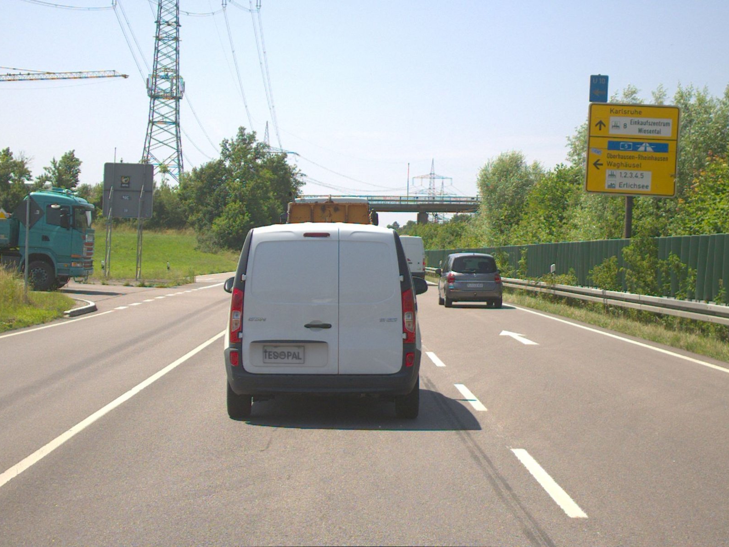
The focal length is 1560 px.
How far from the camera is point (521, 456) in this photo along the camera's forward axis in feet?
38.6

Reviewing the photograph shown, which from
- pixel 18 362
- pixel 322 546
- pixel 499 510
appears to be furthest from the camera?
pixel 18 362

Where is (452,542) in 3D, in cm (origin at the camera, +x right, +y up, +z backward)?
(47, -142, -833)

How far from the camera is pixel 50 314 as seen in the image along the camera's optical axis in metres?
34.1

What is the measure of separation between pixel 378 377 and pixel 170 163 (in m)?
60.8

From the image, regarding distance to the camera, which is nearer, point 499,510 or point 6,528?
point 6,528

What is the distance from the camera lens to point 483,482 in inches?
413

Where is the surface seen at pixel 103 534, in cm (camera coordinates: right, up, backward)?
(-141, -140, -843)

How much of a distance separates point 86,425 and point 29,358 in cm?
875

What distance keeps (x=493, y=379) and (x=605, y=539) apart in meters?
10.5

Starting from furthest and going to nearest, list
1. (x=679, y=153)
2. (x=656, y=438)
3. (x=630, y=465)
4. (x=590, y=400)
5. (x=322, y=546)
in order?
(x=679, y=153), (x=590, y=400), (x=656, y=438), (x=630, y=465), (x=322, y=546)

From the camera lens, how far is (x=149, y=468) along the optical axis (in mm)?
11008

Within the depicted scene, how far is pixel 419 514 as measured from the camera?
9316mm

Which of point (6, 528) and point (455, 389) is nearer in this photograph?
point (6, 528)

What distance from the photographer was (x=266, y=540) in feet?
26.9

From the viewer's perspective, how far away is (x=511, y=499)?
32.1ft

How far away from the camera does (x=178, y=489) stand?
400 inches

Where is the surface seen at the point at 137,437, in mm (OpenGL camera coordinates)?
(-1867, -1340, -12854)

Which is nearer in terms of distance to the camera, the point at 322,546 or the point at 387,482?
the point at 322,546

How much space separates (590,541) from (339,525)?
1421 mm

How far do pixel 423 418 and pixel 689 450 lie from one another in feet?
8.03

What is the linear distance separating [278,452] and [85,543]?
3863 mm

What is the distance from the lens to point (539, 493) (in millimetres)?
10027
